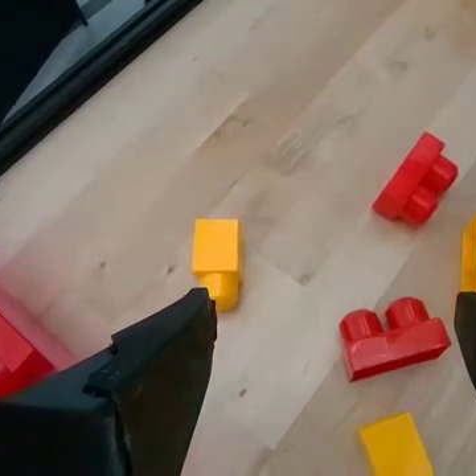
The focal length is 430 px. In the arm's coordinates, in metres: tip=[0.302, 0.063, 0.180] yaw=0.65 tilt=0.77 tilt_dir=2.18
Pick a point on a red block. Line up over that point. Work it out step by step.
Red block: at (393, 336)
Going straight down, the gripper lands at: (300, 389)
Gap right in the image ≈ 0.057 m
Gap up in the image ≈ 0.028 m
Image right, in the arm's axes = (cos(yaw), sin(yaw)) = (cos(0.65), sin(0.65)) = (0.796, 0.605)
Image up, in the arm's axes = (-sin(yaw), cos(yaw)) = (-0.605, 0.796)
Move = gap right · image right + gap up · image up = 0.057 · (0.796, 0.605) + 0.028 · (-0.605, 0.796) = (0.028, 0.057) m
New position = tip + move = (0.302, 0.063) + (0.028, 0.057) = (0.330, 0.120) m
Distance to move = √(0.028² + 0.057²) = 0.064 m
Lined up before moving (within 0.02 m)? 0.064 ≥ 0.02, so no
